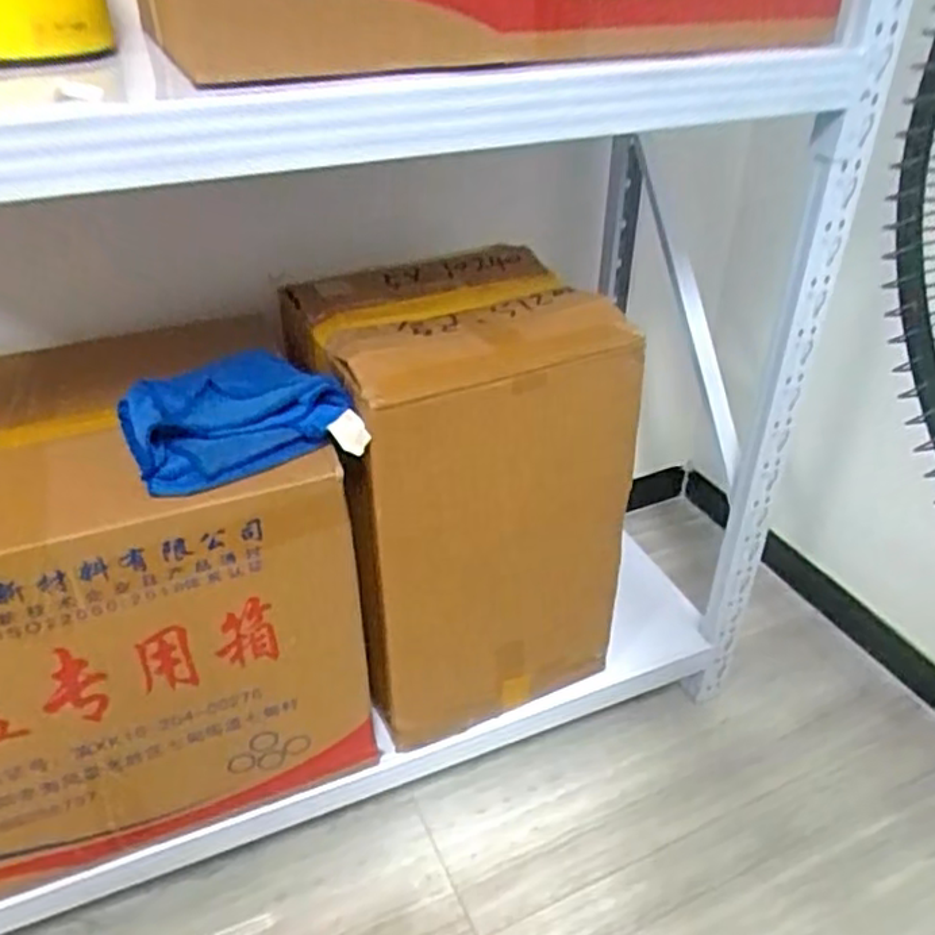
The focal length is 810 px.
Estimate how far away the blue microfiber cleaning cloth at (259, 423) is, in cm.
81.1
